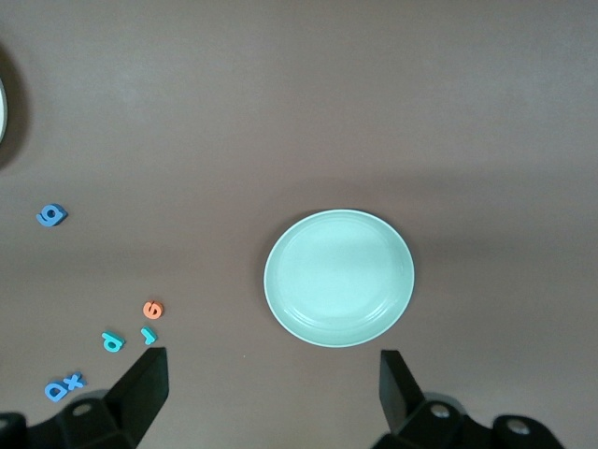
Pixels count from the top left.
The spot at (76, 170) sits 18.3 inches from the camera.
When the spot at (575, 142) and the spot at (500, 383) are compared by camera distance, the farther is the spot at (500, 383).
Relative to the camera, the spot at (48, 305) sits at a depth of 20.3 inches.
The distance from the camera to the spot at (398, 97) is 17.3 inches.
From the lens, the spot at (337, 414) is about 22.3 inches away.
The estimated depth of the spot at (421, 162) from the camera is 18.1 inches.
